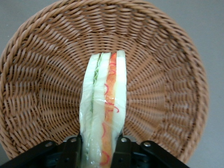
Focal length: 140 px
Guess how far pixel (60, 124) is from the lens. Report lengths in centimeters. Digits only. 22.5
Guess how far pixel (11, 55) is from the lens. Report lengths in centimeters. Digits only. 17.5
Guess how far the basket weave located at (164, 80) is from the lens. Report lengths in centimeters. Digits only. 22.8
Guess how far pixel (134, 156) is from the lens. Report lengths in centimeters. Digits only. 10.5
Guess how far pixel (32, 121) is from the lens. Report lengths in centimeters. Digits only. 21.0
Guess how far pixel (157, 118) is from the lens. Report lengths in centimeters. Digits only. 23.3
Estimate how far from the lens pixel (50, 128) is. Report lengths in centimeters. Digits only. 22.3
